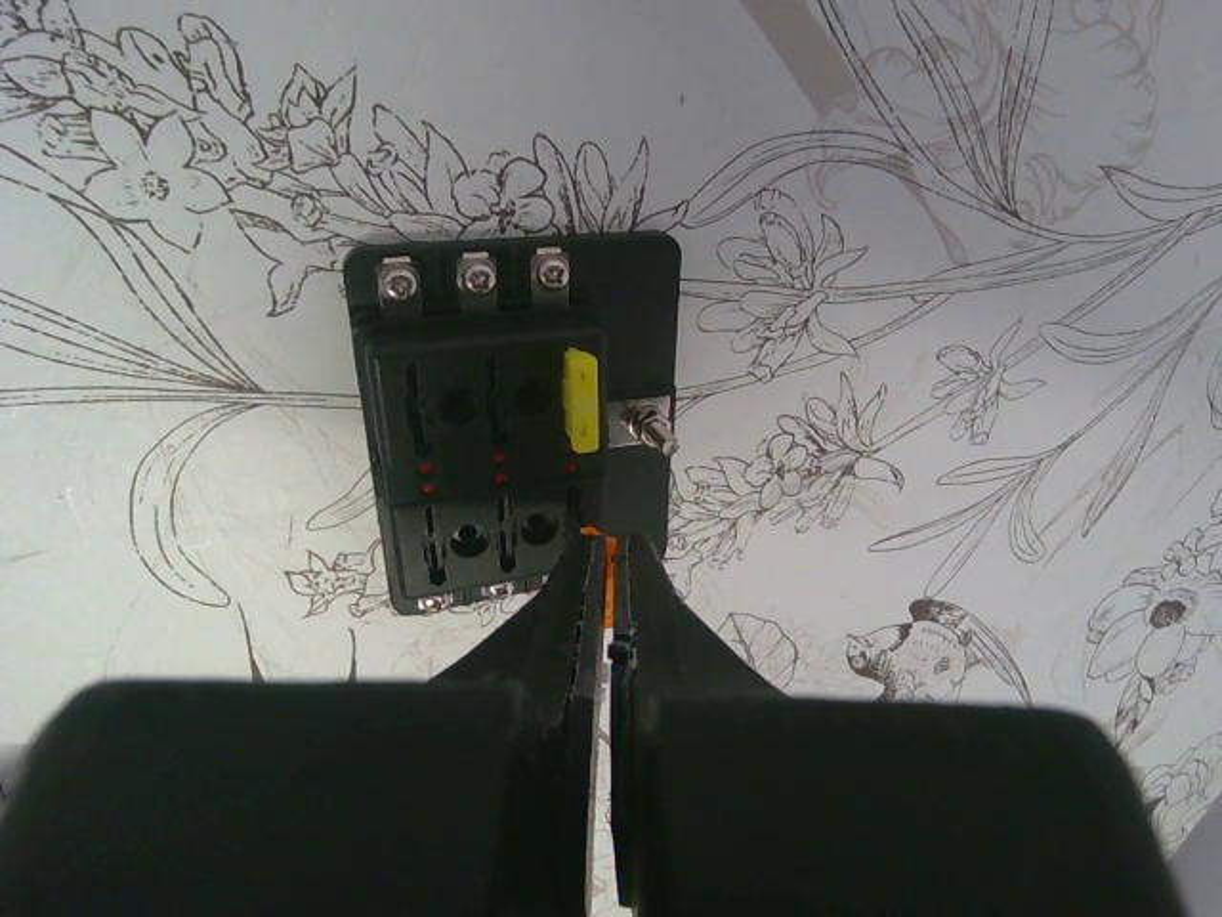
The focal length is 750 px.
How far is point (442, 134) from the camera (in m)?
0.142
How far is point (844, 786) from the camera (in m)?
0.032
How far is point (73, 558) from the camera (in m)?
0.151
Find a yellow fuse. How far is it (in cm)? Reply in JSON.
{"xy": [579, 390], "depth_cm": 14.7}
